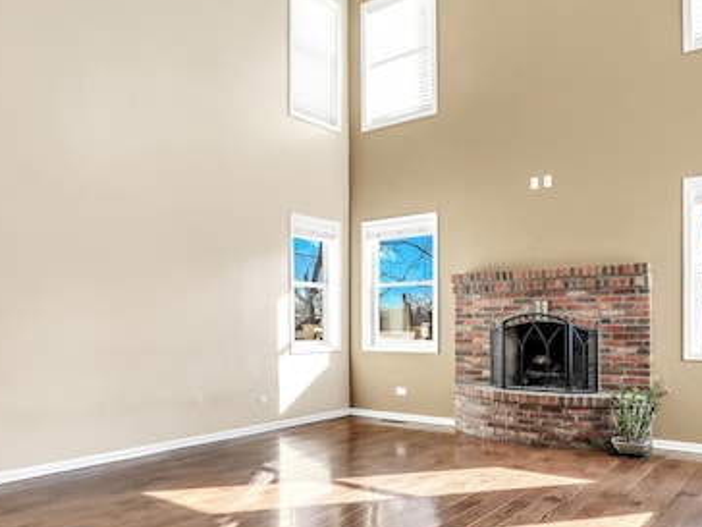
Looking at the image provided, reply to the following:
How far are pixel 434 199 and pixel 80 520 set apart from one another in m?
5.07

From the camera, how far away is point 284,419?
6.51 metres

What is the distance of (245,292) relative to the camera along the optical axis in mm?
6180

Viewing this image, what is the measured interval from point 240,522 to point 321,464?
4.99ft

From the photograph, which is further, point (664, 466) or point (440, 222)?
point (440, 222)

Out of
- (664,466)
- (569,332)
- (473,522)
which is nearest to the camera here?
(473,522)

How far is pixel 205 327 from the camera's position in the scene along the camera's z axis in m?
5.70

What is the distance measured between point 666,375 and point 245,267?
12.8 ft

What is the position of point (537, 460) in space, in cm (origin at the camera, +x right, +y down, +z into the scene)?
(148, 162, 531)

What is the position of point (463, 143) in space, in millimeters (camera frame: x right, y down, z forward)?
(1155, -1262, 7063)

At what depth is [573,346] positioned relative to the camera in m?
6.27

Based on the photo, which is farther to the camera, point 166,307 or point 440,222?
point 440,222

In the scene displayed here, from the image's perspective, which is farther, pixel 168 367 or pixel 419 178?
pixel 419 178

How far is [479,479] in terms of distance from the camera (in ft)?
15.1

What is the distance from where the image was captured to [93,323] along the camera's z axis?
15.5 ft

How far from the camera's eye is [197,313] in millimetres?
5635

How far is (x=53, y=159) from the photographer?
452cm

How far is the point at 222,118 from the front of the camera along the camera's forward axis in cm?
608

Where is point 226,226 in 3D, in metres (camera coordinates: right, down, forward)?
(-1.23, -0.36, 6.03)

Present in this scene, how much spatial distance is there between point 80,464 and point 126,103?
300cm

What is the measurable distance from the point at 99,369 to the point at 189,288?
3.90ft

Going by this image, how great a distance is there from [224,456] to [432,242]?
3.43m

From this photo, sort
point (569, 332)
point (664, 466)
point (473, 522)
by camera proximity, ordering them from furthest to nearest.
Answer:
1. point (569, 332)
2. point (664, 466)
3. point (473, 522)
